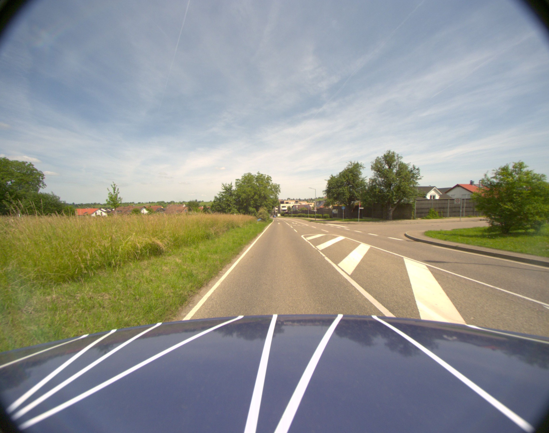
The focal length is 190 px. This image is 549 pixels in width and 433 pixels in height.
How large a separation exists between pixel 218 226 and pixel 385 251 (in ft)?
30.8

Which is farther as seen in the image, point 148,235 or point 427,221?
point 427,221

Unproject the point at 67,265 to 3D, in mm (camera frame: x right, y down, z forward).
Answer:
(-3640, 820, 3378)

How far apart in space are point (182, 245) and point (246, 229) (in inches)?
428

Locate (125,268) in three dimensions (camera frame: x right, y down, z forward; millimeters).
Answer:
(-3541, 1172, 4550)

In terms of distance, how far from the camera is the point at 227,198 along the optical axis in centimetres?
4461

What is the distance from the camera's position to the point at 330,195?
40.5 m

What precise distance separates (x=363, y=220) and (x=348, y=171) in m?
12.4

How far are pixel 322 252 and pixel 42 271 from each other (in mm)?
7834

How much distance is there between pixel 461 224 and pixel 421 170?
9.33 m

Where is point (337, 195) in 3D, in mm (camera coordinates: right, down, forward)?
(12565, -4739, 39289)

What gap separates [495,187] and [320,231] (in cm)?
1224

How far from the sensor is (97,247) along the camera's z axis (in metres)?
3.95

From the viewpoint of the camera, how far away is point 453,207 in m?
32.1

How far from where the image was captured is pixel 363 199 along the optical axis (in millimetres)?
34799

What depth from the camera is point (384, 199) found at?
3106cm

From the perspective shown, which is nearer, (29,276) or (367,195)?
(29,276)

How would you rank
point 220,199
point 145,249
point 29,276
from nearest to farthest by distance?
point 29,276 → point 145,249 → point 220,199

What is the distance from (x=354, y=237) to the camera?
1429 cm

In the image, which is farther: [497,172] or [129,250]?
[497,172]

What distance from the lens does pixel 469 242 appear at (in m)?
10.8

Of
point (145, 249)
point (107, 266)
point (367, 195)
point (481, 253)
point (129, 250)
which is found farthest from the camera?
point (367, 195)

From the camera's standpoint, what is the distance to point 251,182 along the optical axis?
156ft
